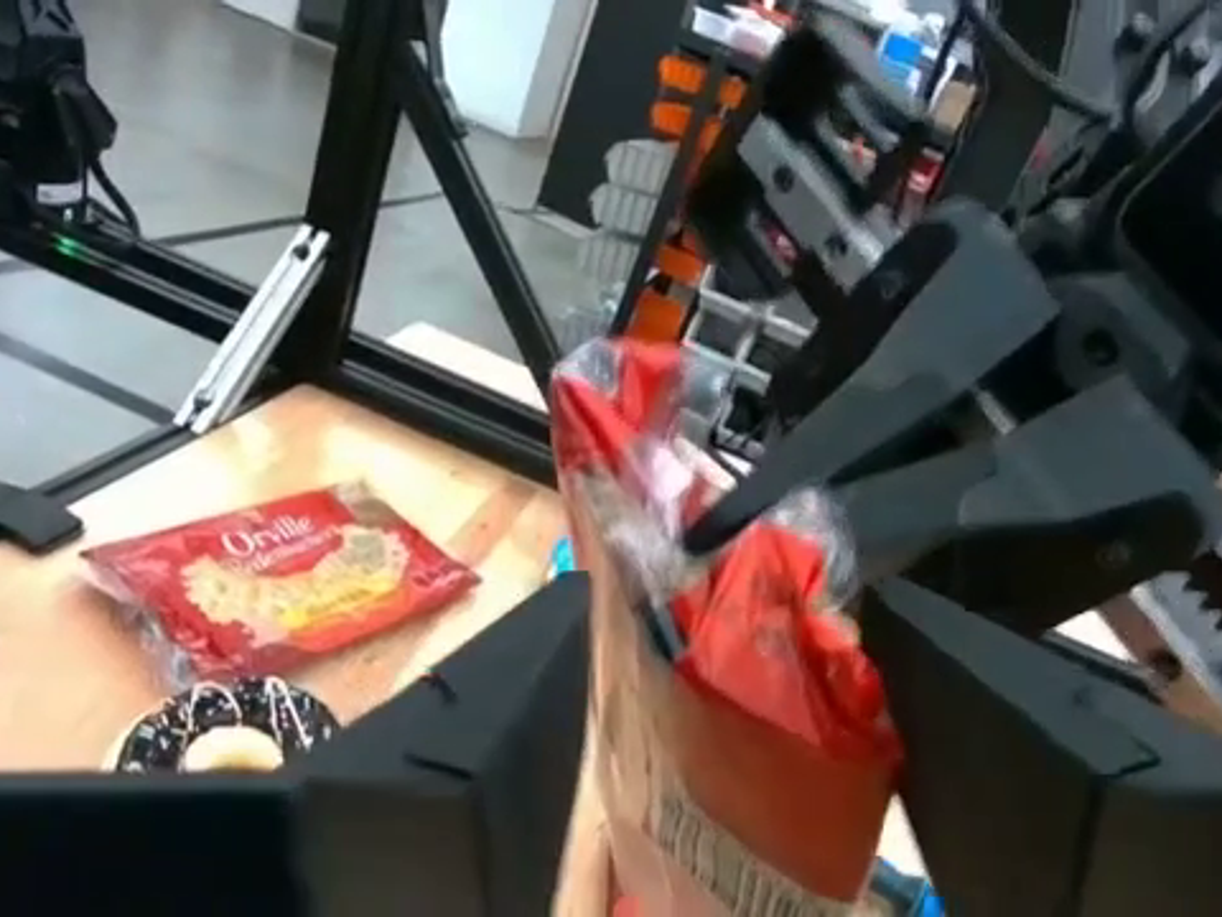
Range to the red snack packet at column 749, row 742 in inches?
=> 3.8
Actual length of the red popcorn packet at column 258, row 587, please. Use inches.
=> 5.7
